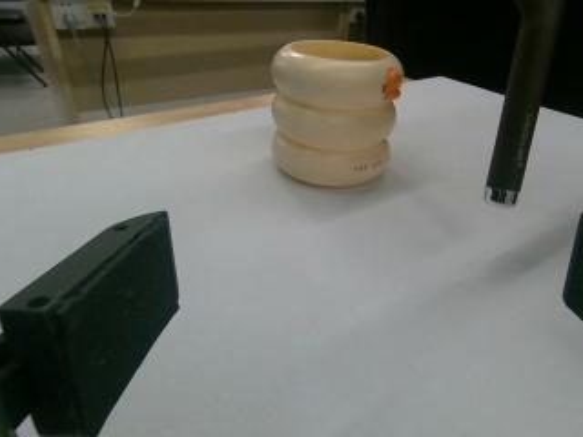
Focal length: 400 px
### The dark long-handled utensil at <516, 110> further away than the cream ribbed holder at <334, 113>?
no

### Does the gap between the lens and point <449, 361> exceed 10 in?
no

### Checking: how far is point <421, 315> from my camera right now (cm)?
Its depth is about 21.2 cm.

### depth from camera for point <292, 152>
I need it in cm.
Point <292, 152> sits about 31.8 cm away.

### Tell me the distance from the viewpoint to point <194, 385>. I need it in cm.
Looks like 17.8 cm.

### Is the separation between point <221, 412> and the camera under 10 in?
yes

